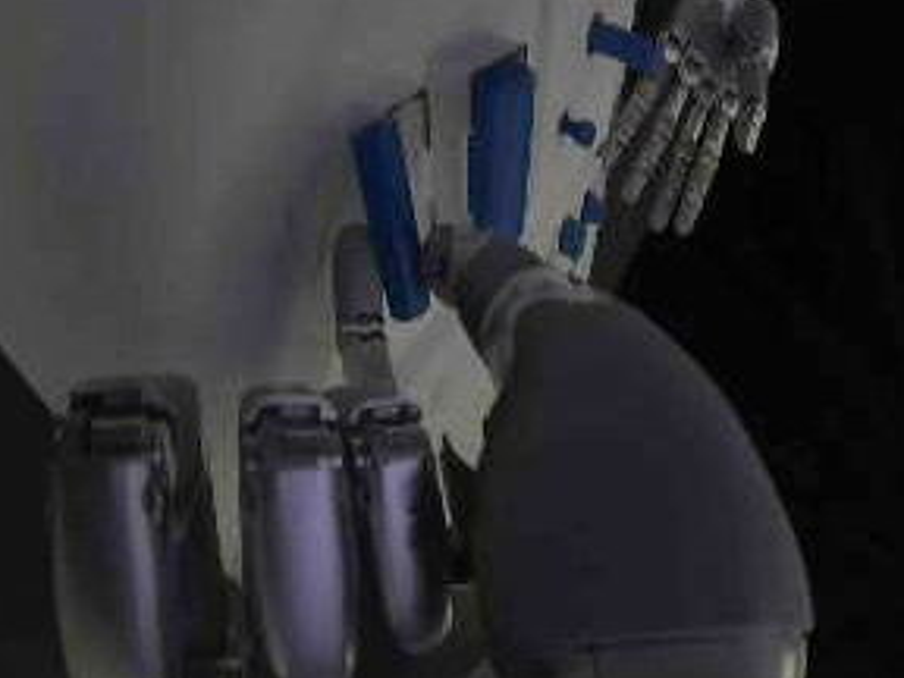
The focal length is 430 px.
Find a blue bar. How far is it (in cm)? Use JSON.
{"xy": [500, 92], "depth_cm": 14.8}
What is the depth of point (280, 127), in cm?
11.4
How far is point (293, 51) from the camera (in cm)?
10.6
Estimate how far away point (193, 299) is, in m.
0.111
